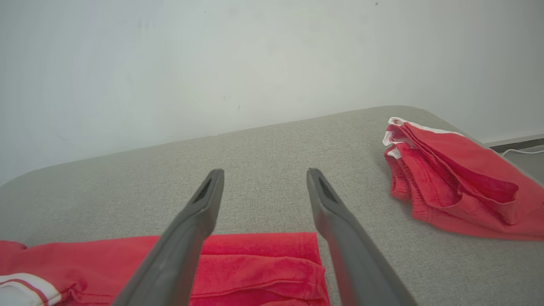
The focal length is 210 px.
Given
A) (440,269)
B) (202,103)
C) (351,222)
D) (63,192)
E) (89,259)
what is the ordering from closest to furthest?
(351,222) → (440,269) → (89,259) → (63,192) → (202,103)

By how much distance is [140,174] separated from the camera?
36.3 centimetres

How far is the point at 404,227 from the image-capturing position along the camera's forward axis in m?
0.219

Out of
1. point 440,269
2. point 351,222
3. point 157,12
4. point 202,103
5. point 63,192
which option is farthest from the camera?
point 202,103

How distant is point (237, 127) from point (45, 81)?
0.527m

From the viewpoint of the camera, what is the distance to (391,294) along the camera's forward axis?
0.165 feet

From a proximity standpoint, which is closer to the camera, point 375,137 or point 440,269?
point 440,269

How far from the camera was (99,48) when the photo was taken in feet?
1.631

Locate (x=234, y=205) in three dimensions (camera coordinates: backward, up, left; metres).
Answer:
(-0.271, -0.070, 0.047)

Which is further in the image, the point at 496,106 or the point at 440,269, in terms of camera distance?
the point at 496,106

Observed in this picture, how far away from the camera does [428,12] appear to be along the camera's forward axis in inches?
19.31

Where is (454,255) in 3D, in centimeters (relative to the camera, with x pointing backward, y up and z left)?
(-19.3, -9.9, -17.5)

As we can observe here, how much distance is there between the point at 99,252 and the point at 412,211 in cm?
36.3

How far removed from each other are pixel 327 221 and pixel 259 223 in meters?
0.183

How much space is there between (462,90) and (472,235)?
59.6cm

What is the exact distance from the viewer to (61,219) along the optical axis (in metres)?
0.297

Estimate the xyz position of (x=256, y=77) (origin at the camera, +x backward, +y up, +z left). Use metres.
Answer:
(-0.557, 0.197, 0.041)

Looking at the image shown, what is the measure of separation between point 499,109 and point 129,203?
3.334 ft

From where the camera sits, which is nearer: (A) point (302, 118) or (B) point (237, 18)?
(B) point (237, 18)

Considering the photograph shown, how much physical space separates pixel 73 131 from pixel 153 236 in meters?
0.606

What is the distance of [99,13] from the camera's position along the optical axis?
45.9 centimetres

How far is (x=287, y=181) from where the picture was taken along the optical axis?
295 millimetres

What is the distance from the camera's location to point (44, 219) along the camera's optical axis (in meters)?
0.306
